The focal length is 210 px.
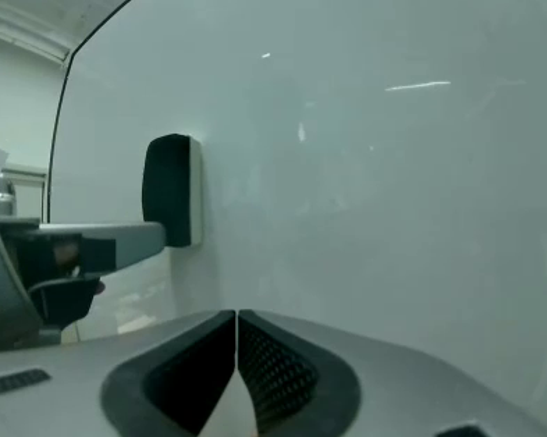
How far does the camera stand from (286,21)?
6.77 inches

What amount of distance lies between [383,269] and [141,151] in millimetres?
284

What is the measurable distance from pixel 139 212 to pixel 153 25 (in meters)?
0.31

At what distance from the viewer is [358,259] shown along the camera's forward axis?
15.8cm

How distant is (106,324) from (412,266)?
396 mm

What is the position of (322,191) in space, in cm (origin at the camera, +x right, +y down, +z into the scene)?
(3.8, -2.1, 16.6)

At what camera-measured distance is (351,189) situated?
16.0 centimetres

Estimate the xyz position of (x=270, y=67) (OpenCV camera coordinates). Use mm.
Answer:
(2, -145, 177)

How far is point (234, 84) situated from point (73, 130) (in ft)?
1.27

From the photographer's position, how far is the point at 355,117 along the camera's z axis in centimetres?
15.8

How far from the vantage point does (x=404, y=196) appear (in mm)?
149

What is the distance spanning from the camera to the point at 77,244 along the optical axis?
8.5cm

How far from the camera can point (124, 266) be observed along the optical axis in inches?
4.33

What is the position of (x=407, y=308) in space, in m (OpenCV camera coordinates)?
(0.104, 0.068, 0.147)

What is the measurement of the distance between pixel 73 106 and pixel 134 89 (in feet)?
0.84

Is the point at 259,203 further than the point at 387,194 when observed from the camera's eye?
Yes

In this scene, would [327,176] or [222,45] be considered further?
[222,45]

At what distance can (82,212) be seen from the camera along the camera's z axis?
265mm

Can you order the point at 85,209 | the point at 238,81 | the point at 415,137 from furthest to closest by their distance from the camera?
the point at 85,209
the point at 238,81
the point at 415,137

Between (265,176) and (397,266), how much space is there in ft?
0.41

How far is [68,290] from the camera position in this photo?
0.09 metres

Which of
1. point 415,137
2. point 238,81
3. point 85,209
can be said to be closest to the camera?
point 415,137
